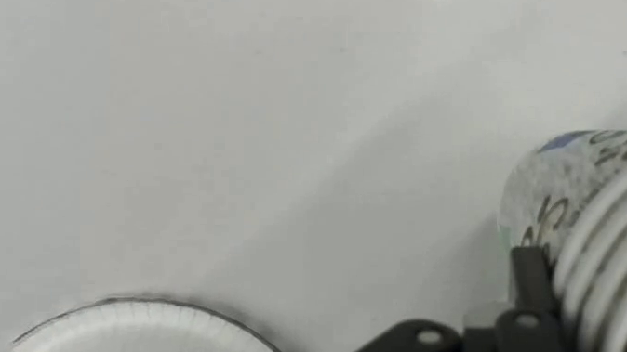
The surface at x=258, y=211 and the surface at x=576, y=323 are 18 centimeters apart.
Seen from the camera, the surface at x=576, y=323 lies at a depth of 13 centimeters.
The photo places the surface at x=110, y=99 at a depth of 28 centimeters.
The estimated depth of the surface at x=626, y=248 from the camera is 12 centimeters.
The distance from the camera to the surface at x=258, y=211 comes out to 29 centimeters.
